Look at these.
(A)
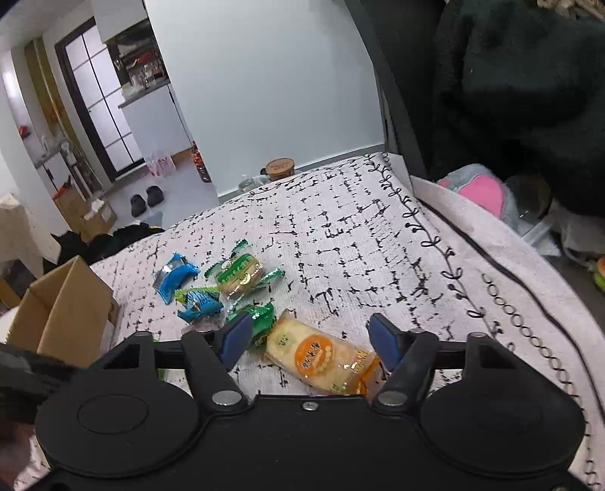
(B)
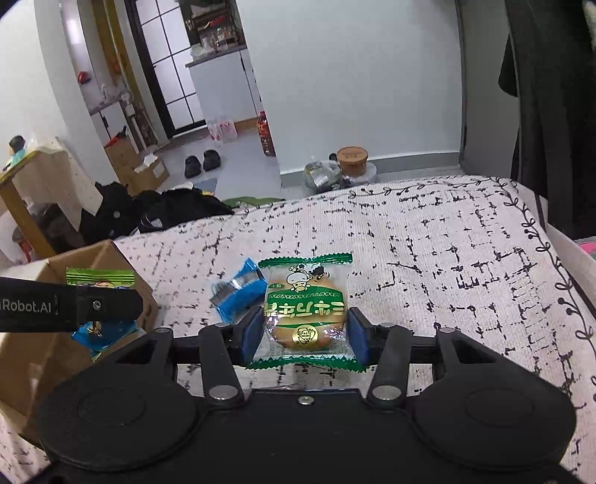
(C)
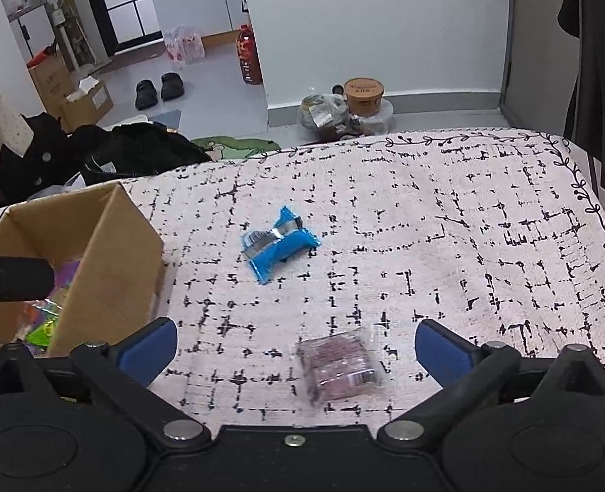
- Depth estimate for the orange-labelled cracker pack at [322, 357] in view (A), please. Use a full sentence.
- The picture puts the orange-labelled cracker pack at [322, 357] in view (A) at a depth of 17.5 centimetres.
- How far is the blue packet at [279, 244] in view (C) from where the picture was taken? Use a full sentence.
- The depth at the blue packet at [279, 244] in view (C) is 29.8 centimetres.
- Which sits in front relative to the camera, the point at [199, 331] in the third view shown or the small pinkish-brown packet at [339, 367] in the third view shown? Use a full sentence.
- Of the point at [199, 331] in the third view shown and the small pinkish-brown packet at [339, 367] in the third view shown, the shallower in depth is the small pinkish-brown packet at [339, 367] in the third view shown.
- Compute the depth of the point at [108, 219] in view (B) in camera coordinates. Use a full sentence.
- In camera coordinates, the point at [108, 219] in view (B) has a depth of 116.9 centimetres.
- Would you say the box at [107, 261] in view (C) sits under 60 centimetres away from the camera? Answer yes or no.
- Yes.
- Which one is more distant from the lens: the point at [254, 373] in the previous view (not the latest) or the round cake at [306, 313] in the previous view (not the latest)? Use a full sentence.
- Out of the point at [254, 373] in the previous view (not the latest) and the round cake at [306, 313] in the previous view (not the latest), the one further from the camera is the point at [254, 373] in the previous view (not the latest).
